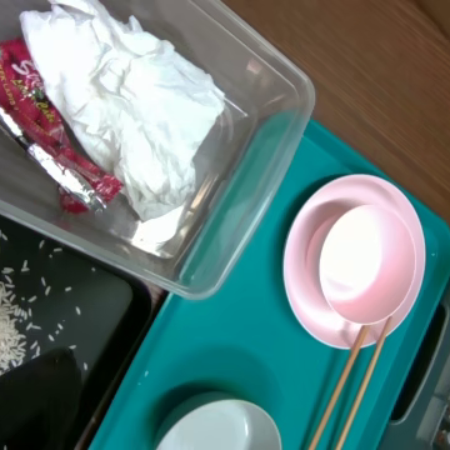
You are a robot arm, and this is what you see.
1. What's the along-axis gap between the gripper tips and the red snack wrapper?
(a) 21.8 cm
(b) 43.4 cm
a
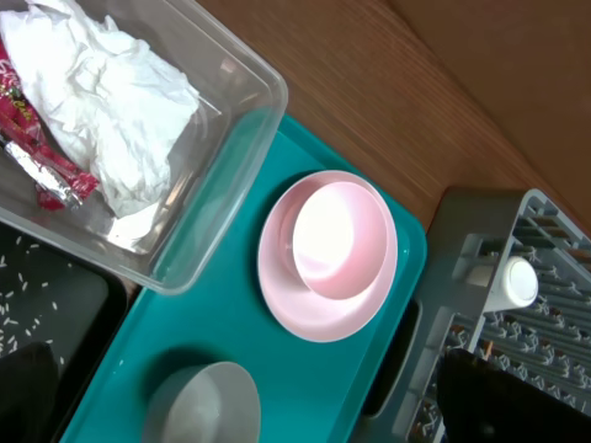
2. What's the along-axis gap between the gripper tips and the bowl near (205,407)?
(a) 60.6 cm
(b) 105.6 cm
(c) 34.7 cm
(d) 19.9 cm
d
